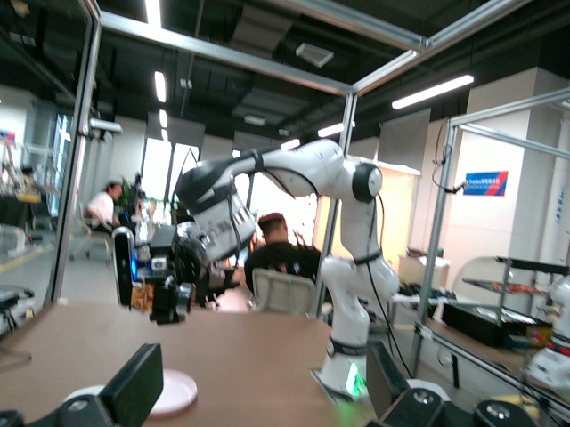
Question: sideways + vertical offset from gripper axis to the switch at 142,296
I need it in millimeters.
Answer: It's 214 mm to the left and 93 mm down.

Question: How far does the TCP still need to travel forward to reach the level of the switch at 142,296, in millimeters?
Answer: The switch at 142,296: 360 mm.

